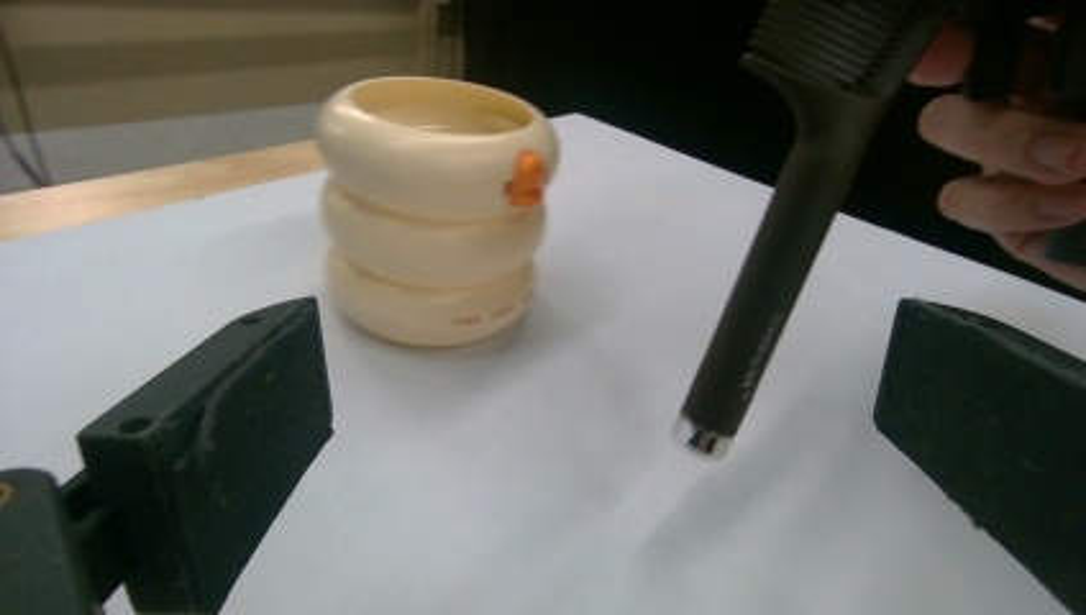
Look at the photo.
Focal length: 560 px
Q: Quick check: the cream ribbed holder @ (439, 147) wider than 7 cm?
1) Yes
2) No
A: 1
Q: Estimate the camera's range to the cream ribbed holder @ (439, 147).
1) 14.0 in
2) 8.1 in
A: 2
